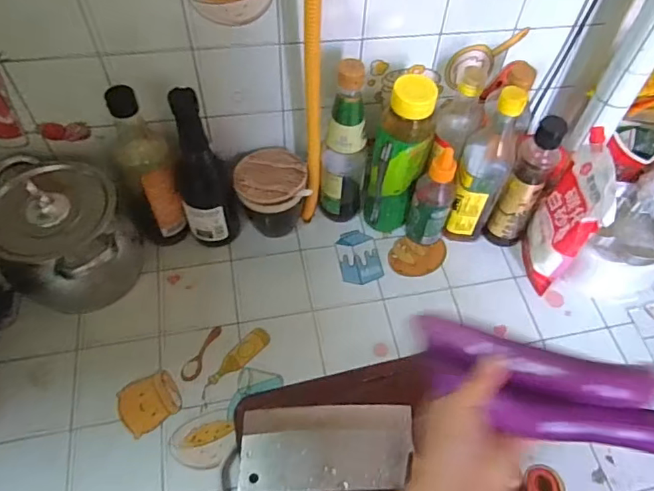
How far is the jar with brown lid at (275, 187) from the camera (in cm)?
73.9
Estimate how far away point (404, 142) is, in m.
0.669
